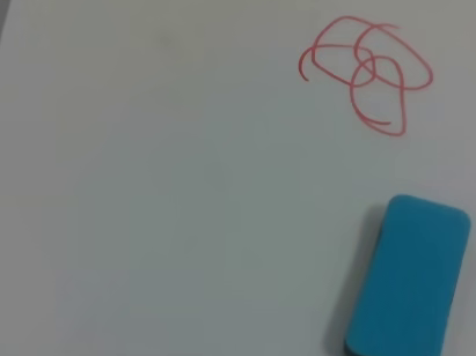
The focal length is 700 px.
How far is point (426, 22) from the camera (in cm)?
50.8
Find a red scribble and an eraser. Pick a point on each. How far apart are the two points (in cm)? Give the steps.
Red scribble: at (366, 62), depth ≈ 48.9 cm
Eraser: at (395, 336), depth ≈ 38.4 cm
Gap in the image plane ≈ 17.7 cm
Depth gap = 48.9 - 38.4 = 10.5 cm
Straight-line distance = √(gap in the image plane² + depth gap²) = √(17.7² + 10.5²) = 20.6 cm
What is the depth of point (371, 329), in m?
0.385
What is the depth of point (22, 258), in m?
0.412
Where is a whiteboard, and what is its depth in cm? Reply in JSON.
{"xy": [174, 199], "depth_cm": 43.5}
